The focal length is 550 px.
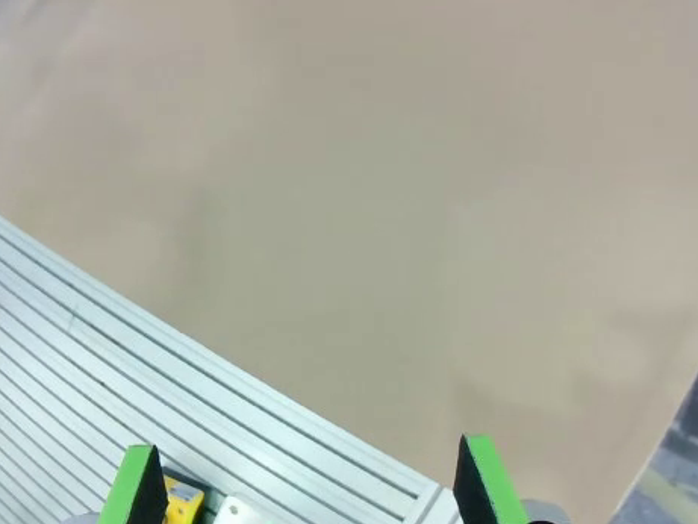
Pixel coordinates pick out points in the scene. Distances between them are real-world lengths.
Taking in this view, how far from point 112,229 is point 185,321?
113 mm

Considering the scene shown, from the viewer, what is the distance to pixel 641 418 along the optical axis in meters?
0.356

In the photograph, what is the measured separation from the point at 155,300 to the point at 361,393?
195mm

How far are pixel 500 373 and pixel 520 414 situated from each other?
34mm

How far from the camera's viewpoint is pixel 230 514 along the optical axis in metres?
0.570

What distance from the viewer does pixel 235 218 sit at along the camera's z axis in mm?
438

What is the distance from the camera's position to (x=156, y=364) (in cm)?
61.0

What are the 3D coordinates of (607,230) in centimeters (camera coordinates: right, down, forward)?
(18.6, -2.4, 36.6)

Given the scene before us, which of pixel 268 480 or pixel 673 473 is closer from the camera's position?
pixel 268 480

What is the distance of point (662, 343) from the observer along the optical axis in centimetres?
35.4

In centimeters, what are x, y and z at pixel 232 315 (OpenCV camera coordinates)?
(-9.4, 4.3, 43.8)

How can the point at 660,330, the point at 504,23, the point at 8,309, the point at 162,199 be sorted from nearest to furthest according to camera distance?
the point at 660,330
the point at 504,23
the point at 162,199
the point at 8,309

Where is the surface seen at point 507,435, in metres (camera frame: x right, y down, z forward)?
(0.119, 0.125, 0.382)

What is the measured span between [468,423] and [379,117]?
237 millimetres

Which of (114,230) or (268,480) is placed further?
(268,480)

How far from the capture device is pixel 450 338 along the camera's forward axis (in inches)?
15.51

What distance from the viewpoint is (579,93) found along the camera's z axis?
37.1cm

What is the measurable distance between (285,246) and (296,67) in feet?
0.476

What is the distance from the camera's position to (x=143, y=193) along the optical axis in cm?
46.2

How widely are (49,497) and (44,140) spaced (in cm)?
51.2

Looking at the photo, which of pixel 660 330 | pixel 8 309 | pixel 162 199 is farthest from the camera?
pixel 8 309

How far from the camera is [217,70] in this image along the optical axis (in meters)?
0.444

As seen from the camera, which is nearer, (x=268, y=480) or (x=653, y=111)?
(x=653, y=111)
